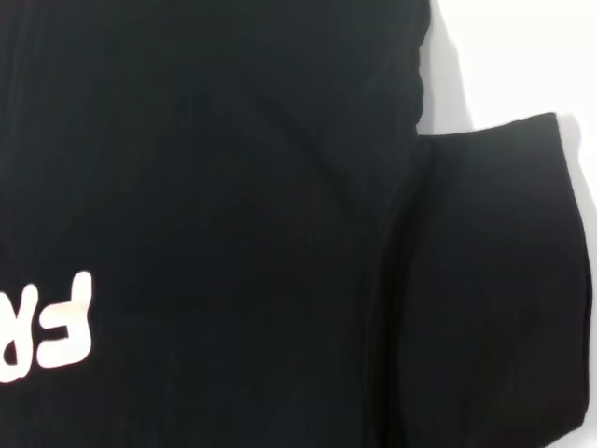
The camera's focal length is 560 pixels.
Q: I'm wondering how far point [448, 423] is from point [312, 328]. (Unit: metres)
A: 0.065 metres
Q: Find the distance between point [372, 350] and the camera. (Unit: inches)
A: 8.9 inches
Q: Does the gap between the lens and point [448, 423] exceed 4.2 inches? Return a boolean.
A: true
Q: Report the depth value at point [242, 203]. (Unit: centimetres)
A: 27.6 centimetres
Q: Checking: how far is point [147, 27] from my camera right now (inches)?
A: 13.5 inches
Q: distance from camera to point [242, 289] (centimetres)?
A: 26.0 centimetres
